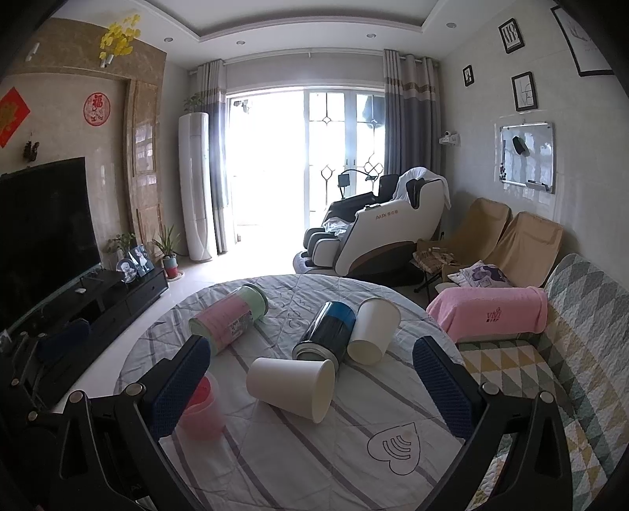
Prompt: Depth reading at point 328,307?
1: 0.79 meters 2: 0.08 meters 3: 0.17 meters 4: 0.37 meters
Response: 4

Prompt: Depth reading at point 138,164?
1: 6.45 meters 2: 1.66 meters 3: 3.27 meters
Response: 2

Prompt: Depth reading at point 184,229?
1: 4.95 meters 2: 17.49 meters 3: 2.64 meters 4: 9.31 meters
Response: 3

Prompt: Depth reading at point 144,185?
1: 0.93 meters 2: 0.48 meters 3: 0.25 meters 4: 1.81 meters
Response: 4

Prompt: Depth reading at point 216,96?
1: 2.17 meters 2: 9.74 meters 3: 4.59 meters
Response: 1

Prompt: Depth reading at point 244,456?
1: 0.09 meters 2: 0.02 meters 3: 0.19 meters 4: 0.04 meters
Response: 3

